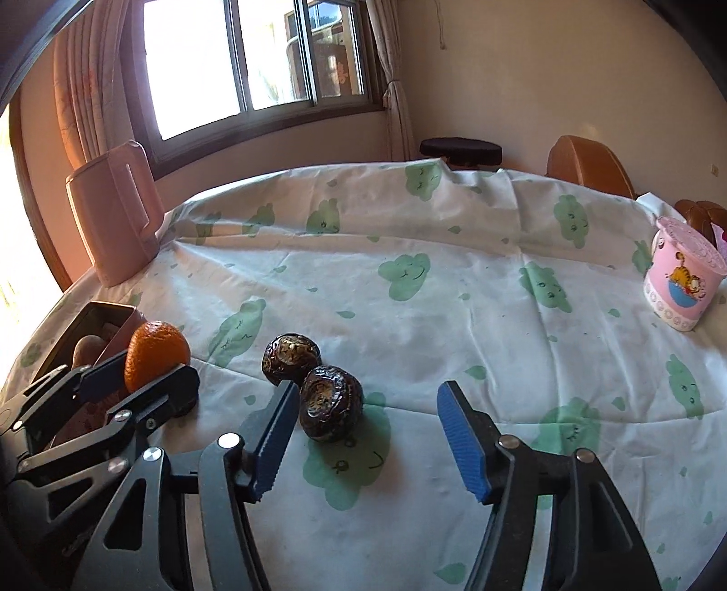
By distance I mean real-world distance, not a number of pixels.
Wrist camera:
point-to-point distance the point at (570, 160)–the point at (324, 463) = 1.411 m
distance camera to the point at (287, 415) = 0.095 m
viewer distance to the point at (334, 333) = 0.194 m
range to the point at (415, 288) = 0.222 m
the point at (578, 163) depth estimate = 0.768 m
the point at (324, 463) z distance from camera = 0.128 m
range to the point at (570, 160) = 0.859 m
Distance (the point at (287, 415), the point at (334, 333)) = 0.102 m
